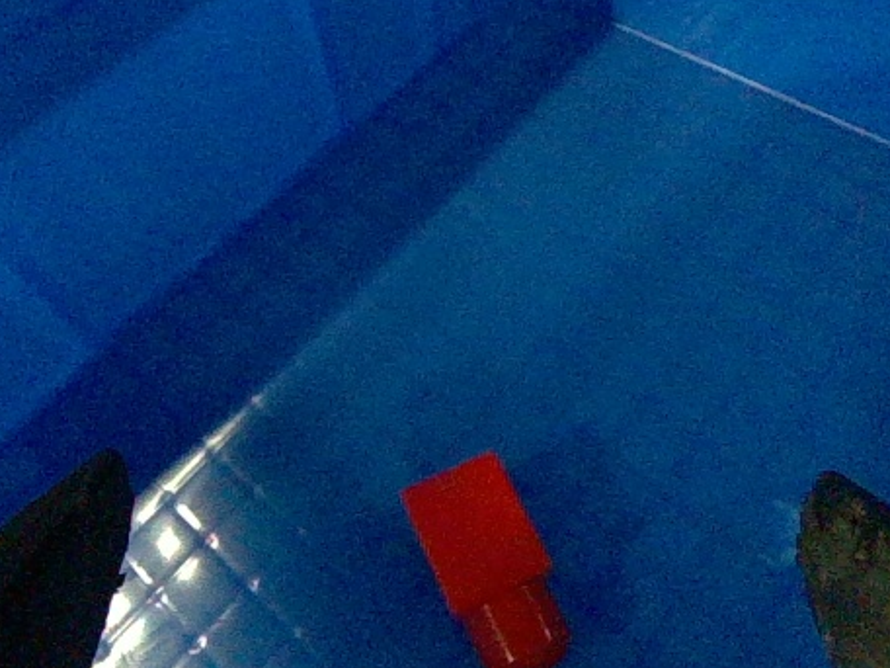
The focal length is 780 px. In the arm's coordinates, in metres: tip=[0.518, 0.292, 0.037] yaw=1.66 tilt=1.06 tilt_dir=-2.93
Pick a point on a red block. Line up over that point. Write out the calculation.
Red block: at (481, 561)
Going straight down, the gripper lands at: (520, 568)
Offset right in the picture ~ -0.010 m
Offset up in the picture ~ 0.002 m
Picture right, in the arm's axes = (cos(yaw), sin(yaw)) = (cos(1.66), sin(1.66)) = (-0.089, 0.996)
Picture up, in the arm's axes = (-sin(yaw), cos(yaw)) = (-0.996, -0.089)
Move = offset right * picture right + offset up * picture up = -0.010 * (-0.089, 0.996) + 0.002 * (-0.996, -0.089) = (-0.001, -0.010) m
Goal = tip + move = (0.518, 0.292) + (-0.001, -0.010) = (0.517, 0.282) m
Length of the move = sqrt((-0.001)**2 + (-0.010)**2) = 0.010 m
Lined up already (within 0.02 m)? 0.010 < 0.02, so yes
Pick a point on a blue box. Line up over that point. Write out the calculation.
Blue box: at (49, 209)
Going straight down, the gripper lands at: (520, 568)
Offset right in the picture ~ -0.138 m
Offset up in the picture ~ 0.101 m
Picture right, in the arm's axes = (cos(yaw), sin(yaw)) = (cos(1.66), sin(1.66)) = (-0.089, 0.996)
Picture up, in the arm's axes = (-sin(yaw), cos(yaw)) = (-0.996, -0.089)
Move = offset right * picture right + offset up * picture up = -0.138 * (-0.089, 0.996) + 0.101 * (-0.996, -0.089) = (-0.088, -0.146) m
Goal = tip + move = (0.518, 0.292) + (-0.088, -0.146) = (0.430, 0.146) m
Length of the move = sqrt((-0.088)**2 + (-0.146)**2) = 0.170 m
Lined up already (within 0.02 m)? 0.170 >= 0.02, so no
